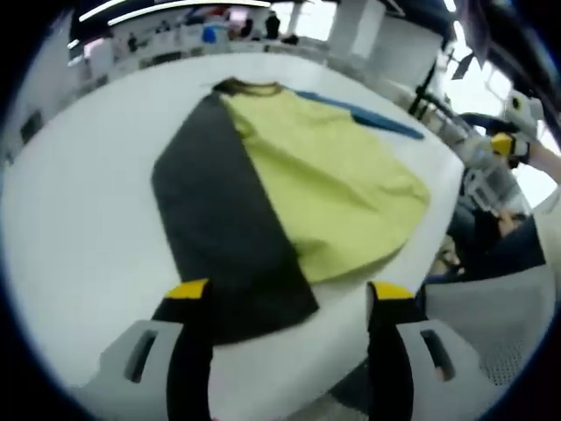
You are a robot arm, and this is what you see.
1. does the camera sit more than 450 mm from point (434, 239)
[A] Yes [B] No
B
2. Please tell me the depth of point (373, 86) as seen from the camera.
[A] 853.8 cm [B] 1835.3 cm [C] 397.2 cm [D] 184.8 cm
C
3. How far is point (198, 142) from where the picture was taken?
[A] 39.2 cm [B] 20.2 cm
B
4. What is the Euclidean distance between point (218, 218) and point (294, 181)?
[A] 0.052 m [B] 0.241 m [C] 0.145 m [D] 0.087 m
D
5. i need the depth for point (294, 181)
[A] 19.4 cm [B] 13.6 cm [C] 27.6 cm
A
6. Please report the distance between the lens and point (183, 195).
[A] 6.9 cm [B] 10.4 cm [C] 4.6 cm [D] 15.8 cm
D
